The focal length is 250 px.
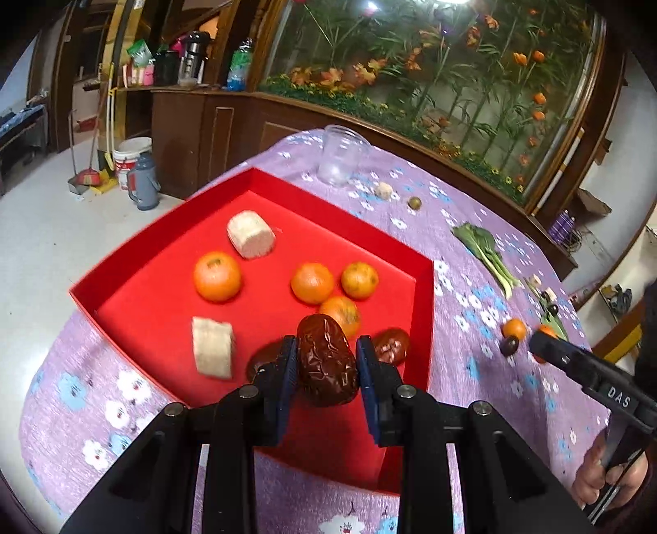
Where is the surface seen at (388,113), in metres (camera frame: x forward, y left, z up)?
(1.113, -0.324, 0.872)

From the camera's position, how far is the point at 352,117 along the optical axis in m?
1.104

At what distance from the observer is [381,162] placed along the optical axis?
56.0 cm

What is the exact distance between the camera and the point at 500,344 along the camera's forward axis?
0.822 ft

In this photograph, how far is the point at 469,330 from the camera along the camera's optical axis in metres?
0.255

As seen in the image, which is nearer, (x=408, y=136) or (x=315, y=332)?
(x=315, y=332)

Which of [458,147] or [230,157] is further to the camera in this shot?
[230,157]

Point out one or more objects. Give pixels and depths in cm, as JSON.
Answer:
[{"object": "red tray", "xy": [423, 312], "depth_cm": 21.8}, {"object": "dried date", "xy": [327, 366], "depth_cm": 10.1}]

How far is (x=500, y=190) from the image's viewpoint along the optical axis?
1.191 meters

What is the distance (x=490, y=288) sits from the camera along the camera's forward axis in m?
0.326

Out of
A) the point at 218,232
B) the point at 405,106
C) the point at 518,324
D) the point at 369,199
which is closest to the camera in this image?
the point at 218,232

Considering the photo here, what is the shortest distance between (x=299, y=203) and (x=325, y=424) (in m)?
0.222

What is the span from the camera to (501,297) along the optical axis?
0.328 meters

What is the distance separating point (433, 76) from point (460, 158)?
489 millimetres

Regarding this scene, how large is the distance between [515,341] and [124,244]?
0.396 metres

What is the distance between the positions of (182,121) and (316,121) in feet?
2.486

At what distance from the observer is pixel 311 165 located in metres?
0.416

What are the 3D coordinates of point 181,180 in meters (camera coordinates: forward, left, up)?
(1.304, 0.916, 0.600)
